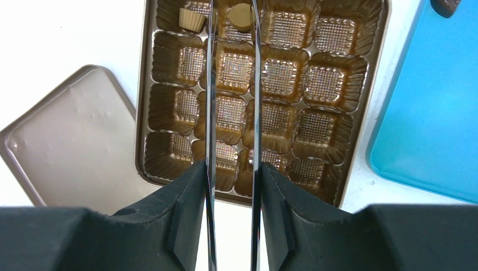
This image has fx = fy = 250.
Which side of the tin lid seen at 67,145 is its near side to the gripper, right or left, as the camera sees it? right
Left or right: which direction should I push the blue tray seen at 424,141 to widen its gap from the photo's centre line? right
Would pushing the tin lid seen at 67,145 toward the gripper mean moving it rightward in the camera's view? yes
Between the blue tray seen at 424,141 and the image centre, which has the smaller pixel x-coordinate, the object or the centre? the centre
